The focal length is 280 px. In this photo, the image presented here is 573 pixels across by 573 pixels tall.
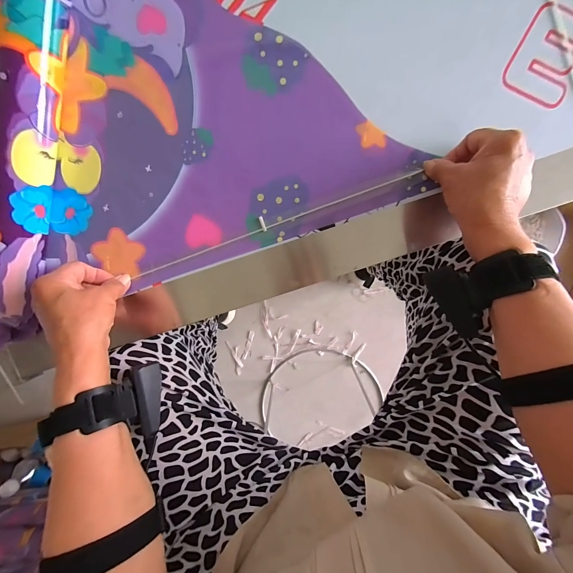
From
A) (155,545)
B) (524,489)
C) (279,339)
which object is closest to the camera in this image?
(155,545)

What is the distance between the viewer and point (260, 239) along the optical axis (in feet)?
1.08

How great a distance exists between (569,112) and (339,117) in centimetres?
24.7

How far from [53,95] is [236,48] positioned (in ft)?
0.66

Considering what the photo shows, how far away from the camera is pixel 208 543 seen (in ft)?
0.96

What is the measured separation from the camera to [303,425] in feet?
2.70

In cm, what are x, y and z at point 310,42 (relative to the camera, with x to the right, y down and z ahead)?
(5.8, -58.7, 68.0)

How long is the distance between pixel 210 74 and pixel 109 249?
229 mm

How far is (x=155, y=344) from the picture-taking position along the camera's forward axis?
0.35 m

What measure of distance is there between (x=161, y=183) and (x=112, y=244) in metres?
0.09

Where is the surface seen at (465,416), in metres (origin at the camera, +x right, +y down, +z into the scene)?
(0.188, 0.137, 0.298)

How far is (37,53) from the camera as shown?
28.4 cm

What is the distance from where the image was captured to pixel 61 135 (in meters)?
0.32

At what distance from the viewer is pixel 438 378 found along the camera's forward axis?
12.53 inches

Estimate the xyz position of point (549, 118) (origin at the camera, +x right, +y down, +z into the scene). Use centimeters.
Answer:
(28.8, -18.4, 31.0)

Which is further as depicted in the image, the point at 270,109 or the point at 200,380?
the point at 200,380

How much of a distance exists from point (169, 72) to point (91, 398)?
0.34m

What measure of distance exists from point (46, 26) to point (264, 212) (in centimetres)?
28.1

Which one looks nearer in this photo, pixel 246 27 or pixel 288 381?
pixel 246 27

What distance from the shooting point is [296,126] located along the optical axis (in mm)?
318

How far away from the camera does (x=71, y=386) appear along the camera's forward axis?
0.782 ft

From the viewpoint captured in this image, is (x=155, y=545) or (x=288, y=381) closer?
(x=155, y=545)

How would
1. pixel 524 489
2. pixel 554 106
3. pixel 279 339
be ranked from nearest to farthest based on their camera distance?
1. pixel 524 489
2. pixel 554 106
3. pixel 279 339
